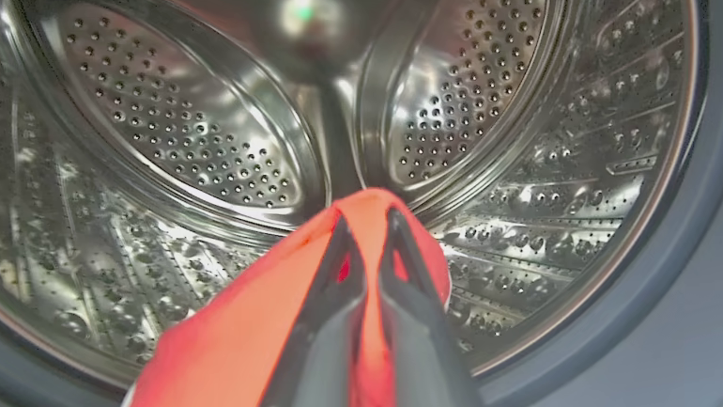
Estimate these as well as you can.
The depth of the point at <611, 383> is 206 mm.
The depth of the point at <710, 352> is 165 mm.
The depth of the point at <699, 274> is 177 mm.
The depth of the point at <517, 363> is 257 mm.
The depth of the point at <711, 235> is 172 mm.
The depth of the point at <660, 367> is 187 mm.
